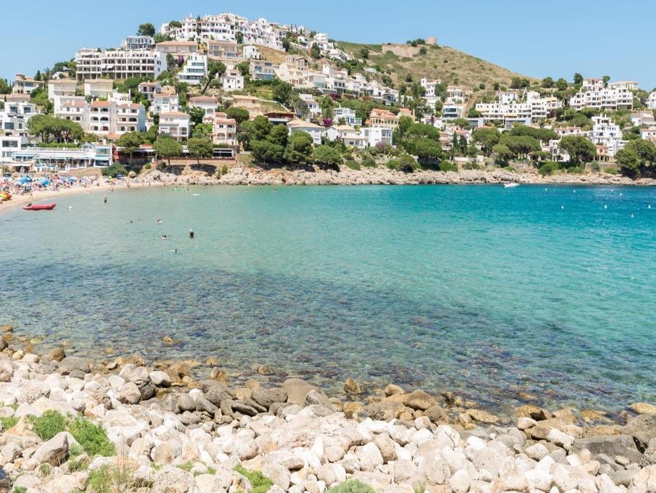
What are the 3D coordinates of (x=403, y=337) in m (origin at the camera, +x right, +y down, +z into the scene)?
(2.62, 3.09, 20.46)

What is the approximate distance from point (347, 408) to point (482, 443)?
3.78 m

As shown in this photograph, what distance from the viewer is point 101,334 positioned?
21.3m

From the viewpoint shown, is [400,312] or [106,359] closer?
[106,359]

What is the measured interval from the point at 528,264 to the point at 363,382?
20952 millimetres

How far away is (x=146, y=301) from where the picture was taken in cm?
2574

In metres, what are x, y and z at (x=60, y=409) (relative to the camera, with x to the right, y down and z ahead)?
(-4.78, 2.92, 11.33)

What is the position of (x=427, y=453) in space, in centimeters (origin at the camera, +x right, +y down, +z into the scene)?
(182, 372, 1091)

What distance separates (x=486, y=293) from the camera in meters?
26.9

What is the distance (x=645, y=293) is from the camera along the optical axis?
27.0 meters

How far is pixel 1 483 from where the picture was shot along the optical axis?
8379 mm

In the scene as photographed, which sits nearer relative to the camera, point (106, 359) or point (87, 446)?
point (87, 446)

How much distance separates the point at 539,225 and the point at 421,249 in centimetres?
2069

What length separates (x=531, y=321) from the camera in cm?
2222

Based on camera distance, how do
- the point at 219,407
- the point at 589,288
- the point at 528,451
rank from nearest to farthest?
the point at 528,451 → the point at 219,407 → the point at 589,288

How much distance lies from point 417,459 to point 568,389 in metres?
6.97

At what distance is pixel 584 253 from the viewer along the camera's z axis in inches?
1523

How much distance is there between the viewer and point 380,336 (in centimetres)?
2053

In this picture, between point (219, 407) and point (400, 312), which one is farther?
point (400, 312)

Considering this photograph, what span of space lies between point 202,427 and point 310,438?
266 centimetres

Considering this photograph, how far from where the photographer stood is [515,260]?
35431 mm

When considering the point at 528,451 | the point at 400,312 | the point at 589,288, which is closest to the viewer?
the point at 528,451

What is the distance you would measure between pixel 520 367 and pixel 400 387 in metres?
4.14
